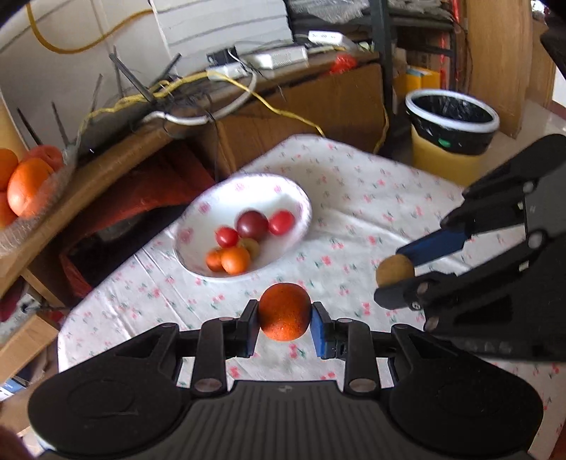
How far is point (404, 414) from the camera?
0.045 meters

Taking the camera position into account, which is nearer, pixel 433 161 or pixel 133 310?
pixel 133 310

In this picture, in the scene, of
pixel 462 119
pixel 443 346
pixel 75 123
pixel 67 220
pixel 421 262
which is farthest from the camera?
pixel 462 119

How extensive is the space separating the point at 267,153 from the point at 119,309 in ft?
1.137

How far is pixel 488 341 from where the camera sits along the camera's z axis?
2.65 inches

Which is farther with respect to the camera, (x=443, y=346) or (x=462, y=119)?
(x=462, y=119)

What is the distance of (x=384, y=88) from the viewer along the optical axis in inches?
21.67

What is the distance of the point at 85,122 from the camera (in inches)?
15.67

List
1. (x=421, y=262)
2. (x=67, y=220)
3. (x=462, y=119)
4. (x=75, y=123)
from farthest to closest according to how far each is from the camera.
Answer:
(x=462, y=119) → (x=75, y=123) → (x=67, y=220) → (x=421, y=262)

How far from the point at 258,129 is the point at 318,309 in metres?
0.375

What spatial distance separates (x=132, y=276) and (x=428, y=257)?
1.153 feet

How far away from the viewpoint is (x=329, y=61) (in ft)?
1.422

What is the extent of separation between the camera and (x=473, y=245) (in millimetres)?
252

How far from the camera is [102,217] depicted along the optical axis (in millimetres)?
367

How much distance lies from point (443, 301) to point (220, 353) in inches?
3.74

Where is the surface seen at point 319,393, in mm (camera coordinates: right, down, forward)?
(8, 35, 55)

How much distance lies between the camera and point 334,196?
35.5 centimetres

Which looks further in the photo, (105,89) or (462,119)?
(462,119)

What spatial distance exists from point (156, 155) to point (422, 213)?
48.6cm

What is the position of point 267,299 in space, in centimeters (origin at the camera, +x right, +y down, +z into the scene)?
(-0.9, 2.9, 13.8)

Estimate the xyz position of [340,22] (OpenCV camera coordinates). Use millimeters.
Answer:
(141, -564, 475)

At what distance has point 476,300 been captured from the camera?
0.081 m

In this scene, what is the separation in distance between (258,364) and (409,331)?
17.5cm
